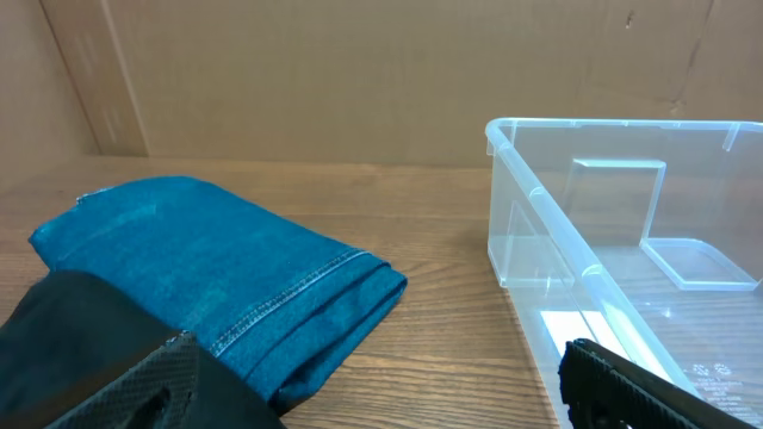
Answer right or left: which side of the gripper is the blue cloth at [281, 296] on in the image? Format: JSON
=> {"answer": "left"}
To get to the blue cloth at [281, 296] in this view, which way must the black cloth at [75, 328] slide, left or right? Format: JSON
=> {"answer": "right"}
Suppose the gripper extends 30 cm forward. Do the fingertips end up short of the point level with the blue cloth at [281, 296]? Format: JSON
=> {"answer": false}
